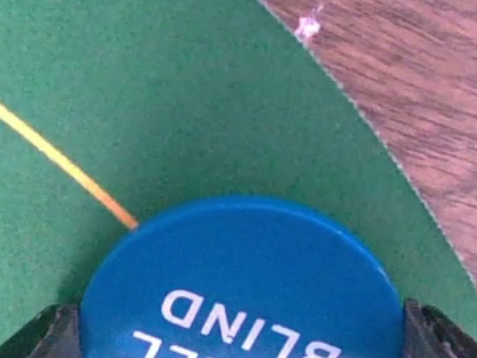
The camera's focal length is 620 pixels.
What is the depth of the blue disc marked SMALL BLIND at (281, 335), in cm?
8.7
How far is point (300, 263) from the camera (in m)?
0.086
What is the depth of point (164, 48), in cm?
8.7
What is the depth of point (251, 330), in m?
0.088
